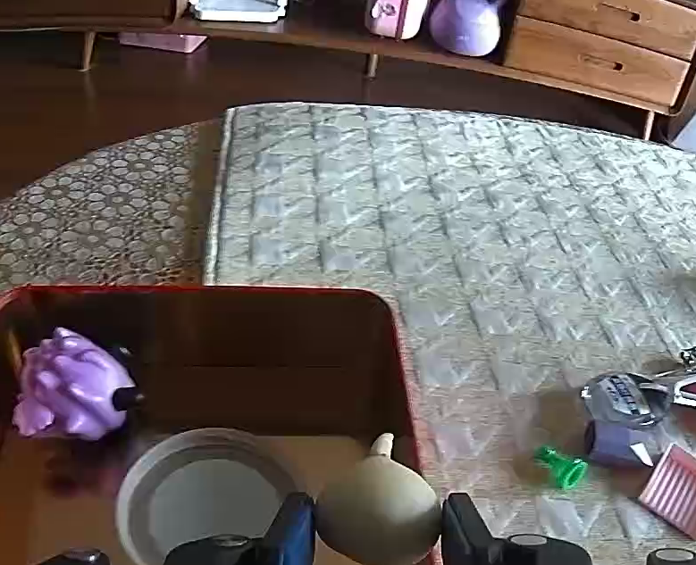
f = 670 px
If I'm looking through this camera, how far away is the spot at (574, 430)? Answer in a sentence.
The camera is separated from the spot at (574, 430) by 33.3 centimeters.
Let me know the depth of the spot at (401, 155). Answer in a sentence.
The distance from the camera to the spot at (401, 155) is 50.7 centimeters.
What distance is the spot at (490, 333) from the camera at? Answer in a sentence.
From the viewpoint of this photo, the spot at (490, 333) is 38.1 centimeters away.
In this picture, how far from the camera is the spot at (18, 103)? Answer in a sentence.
Measured from the camera, the spot at (18, 103) is 154.8 centimeters away.
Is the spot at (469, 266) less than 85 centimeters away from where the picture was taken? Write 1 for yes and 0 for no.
1
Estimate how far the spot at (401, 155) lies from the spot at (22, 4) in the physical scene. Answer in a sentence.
The actual distance between the spot at (22, 4) and the spot at (401, 155) is close to 149.0 centimeters.
